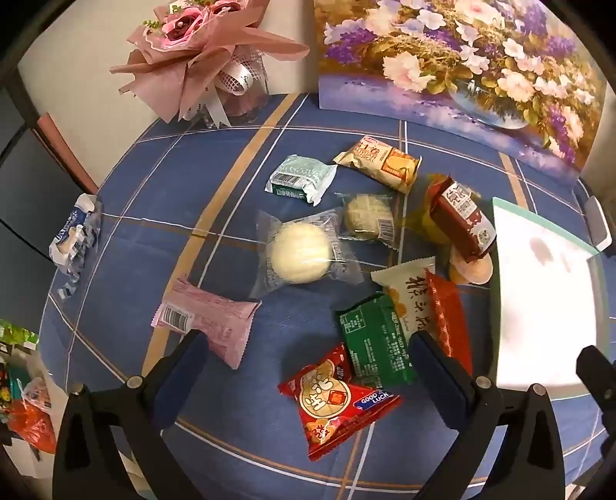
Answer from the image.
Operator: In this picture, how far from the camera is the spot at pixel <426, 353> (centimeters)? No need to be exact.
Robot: 8 cm
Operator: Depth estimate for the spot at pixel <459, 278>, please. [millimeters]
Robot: 191 mm
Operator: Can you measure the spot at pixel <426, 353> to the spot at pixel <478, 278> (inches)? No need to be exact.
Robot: 6 in
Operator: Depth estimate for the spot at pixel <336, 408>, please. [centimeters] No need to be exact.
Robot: 14 cm
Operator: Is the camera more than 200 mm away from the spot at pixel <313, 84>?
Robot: yes
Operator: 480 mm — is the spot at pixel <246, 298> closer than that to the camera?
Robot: yes
